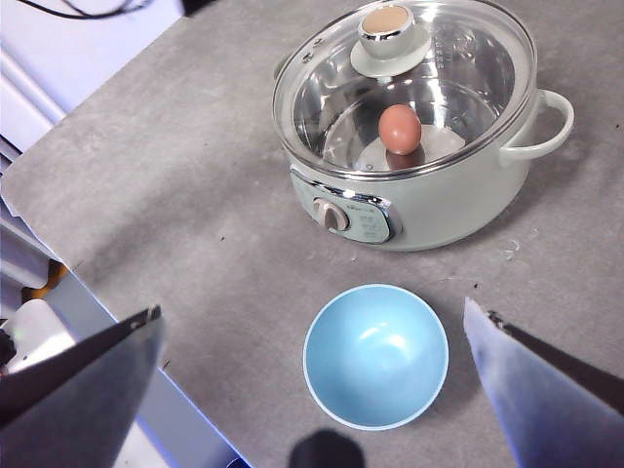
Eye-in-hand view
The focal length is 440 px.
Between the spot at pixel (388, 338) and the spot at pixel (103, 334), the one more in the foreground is the spot at pixel (103, 334).
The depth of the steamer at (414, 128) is 44 cm.
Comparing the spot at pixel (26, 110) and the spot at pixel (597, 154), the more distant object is the spot at pixel (26, 110).
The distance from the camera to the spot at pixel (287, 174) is 57 cm.
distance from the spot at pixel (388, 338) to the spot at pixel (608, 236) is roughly 22 cm
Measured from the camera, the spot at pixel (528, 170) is 42 cm away.
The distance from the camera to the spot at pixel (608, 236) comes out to 41 cm.
